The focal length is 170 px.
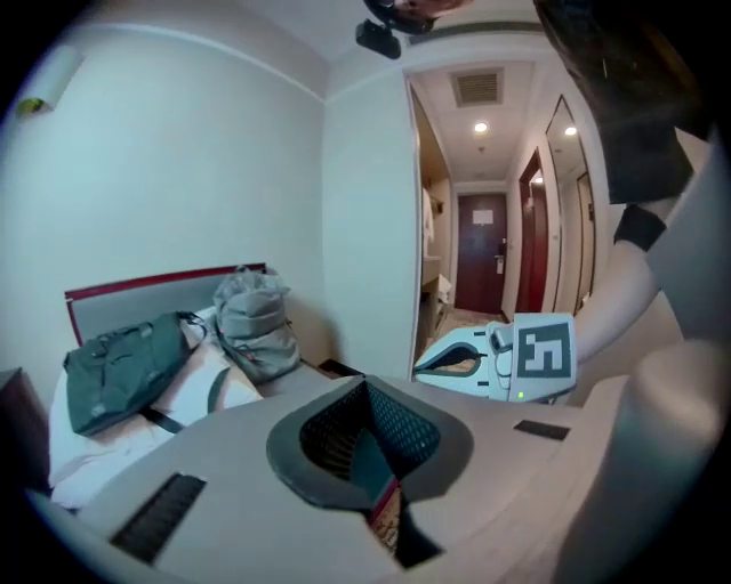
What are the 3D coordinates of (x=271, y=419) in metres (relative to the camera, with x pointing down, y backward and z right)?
(0.059, -0.062, -0.040)

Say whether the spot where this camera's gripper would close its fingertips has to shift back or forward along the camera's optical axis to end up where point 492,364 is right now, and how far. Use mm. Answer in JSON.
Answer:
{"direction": "forward", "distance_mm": 53}

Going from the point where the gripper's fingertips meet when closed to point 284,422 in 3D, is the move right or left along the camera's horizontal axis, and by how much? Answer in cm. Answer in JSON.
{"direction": "left", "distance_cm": 4.0}

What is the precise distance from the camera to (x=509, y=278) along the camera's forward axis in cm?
209.4

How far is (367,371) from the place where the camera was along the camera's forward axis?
1.174 meters

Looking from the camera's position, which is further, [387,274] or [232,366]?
[387,274]

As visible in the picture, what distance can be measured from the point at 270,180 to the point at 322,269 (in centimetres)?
65.0

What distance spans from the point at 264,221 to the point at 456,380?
98.6 centimetres

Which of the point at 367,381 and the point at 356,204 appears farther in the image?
the point at 356,204

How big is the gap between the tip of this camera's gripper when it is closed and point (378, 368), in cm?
112.1

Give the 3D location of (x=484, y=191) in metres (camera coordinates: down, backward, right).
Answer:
(-1.592, -2.211, 2.009)

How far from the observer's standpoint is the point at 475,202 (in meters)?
2.378

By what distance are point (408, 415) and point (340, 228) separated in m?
1.104

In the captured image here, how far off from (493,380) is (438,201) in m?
2.426

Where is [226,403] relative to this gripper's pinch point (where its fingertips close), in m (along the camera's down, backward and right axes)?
(0.241, -0.220, -0.352)

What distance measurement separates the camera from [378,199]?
0.894m

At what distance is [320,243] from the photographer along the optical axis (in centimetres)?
114.6

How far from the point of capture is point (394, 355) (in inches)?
40.27

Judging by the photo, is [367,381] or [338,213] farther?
[338,213]

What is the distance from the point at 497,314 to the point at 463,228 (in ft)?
5.131

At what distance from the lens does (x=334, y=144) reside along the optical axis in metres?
0.971

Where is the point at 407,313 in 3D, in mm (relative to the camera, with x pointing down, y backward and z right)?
(132, -929, 258)

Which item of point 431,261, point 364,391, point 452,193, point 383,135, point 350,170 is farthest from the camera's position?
point 452,193

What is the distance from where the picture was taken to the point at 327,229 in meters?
1.125

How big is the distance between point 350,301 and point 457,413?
3.537ft

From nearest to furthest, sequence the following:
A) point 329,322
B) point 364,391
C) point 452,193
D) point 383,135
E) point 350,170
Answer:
point 364,391, point 383,135, point 350,170, point 329,322, point 452,193

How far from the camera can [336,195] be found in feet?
3.408
